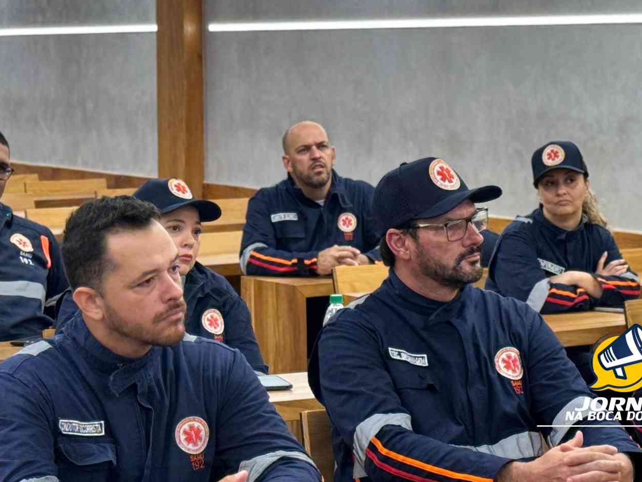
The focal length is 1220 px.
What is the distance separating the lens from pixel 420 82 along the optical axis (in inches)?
322

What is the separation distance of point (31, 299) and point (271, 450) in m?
2.33

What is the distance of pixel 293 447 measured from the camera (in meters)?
2.32

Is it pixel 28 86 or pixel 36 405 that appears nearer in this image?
pixel 36 405

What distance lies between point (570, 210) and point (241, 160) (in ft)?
17.8

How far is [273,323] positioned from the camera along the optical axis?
564 cm

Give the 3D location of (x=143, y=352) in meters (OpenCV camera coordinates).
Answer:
(-0.32, 0.20, 2.21)

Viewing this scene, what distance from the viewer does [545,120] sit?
23.6 ft

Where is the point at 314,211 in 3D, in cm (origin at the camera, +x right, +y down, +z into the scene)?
(-3, -15, 609)

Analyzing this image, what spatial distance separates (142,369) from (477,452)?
71cm

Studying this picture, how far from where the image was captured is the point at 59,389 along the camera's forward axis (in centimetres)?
216

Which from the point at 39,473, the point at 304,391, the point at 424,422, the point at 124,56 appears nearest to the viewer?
the point at 39,473

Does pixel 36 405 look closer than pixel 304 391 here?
Yes

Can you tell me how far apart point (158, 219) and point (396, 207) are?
68 cm

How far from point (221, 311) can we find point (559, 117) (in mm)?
4005

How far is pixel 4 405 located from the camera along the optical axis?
6.94 ft

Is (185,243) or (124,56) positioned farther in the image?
(124,56)

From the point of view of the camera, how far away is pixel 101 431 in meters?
2.16

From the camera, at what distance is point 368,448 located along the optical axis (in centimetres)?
252

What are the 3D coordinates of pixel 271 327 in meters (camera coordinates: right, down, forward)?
(-0.23, 0.40, 5.63)

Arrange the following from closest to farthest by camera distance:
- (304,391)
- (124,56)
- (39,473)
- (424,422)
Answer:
1. (39,473)
2. (424,422)
3. (304,391)
4. (124,56)

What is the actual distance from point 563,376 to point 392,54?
5.95 metres

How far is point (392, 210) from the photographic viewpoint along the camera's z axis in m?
2.77
